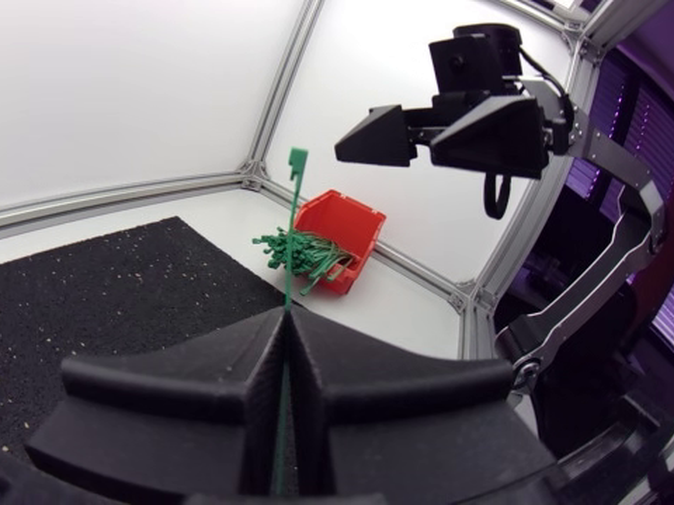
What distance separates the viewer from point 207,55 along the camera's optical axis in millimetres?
538

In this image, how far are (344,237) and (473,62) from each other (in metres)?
0.577

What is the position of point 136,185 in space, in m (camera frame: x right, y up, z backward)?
(-0.404, 0.133, -0.545)

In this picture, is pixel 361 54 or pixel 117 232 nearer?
pixel 117 232

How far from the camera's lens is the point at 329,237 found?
751 millimetres

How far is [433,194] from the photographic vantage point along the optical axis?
758mm

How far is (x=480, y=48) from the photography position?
175 mm

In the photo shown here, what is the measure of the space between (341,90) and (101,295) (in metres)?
0.725

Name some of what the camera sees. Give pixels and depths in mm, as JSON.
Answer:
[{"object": "strap", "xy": [306, 257], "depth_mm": 472}]

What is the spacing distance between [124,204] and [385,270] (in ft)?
2.006

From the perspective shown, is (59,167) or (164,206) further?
(164,206)

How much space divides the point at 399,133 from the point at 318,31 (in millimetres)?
726

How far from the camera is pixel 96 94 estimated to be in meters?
0.370

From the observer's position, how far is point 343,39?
0.710 metres

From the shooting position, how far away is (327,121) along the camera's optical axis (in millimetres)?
797

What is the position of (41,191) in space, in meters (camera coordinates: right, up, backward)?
(-0.496, 0.096, -0.359)

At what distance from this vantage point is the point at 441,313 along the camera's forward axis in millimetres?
701
